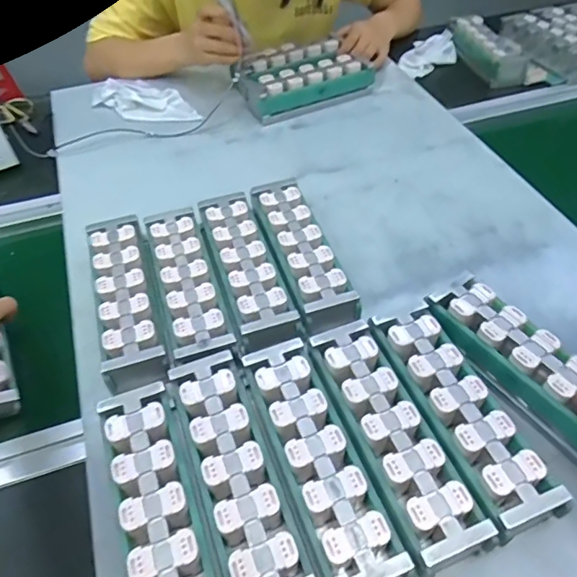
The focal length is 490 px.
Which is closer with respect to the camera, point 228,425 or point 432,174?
point 228,425

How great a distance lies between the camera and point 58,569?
17.45 inches

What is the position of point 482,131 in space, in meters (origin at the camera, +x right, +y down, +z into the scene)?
(0.478, -0.388, 1.214)

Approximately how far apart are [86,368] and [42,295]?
241 mm

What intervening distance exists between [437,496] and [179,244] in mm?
329

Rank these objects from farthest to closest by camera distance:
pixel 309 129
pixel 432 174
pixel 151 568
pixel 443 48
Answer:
pixel 443 48, pixel 309 129, pixel 432 174, pixel 151 568

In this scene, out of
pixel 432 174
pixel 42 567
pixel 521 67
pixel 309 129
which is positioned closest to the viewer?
pixel 42 567

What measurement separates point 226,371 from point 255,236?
0.16 meters

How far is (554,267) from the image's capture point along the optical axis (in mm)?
527

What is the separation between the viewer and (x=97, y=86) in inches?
31.58

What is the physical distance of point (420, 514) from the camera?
12.83 inches

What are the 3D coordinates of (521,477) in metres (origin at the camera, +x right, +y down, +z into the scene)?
(0.162, 0.131, 0.341)

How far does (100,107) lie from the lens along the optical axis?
770 mm

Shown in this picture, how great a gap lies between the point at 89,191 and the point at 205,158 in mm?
160

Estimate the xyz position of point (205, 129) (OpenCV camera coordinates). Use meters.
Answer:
(-0.121, -0.233, 0.721)

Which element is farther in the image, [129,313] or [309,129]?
[309,129]

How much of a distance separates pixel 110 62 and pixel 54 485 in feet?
2.34

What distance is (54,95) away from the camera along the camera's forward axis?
2.624 feet

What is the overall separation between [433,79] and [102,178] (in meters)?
0.60

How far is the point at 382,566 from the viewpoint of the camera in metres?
0.31

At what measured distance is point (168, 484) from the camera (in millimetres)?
344

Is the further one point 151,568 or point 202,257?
point 202,257

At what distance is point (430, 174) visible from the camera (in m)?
0.63
